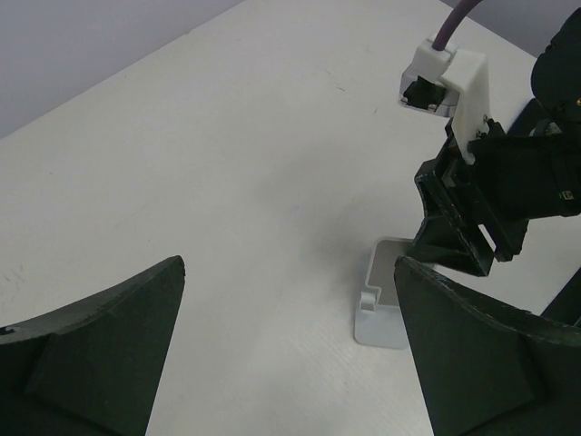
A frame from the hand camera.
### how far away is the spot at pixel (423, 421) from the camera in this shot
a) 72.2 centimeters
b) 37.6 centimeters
b

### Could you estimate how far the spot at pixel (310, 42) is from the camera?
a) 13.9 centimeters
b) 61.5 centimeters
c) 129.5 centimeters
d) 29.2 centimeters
b

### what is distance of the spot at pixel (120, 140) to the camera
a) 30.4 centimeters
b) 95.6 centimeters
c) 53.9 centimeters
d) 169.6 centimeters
c

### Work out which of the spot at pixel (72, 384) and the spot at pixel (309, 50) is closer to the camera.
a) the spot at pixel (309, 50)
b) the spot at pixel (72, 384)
b

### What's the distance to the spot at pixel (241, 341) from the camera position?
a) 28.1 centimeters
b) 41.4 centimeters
b

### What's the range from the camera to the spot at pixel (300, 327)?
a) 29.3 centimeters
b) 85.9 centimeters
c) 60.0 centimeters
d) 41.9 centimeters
d

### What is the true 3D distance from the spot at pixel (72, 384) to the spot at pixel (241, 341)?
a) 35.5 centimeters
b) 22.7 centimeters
a

